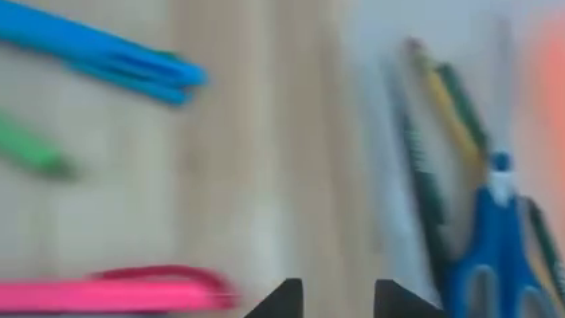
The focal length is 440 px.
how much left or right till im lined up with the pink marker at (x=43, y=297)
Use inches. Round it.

Looks like 4 inches to the left.

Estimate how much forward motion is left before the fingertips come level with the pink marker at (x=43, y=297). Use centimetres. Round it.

I'd say 3 centimetres.

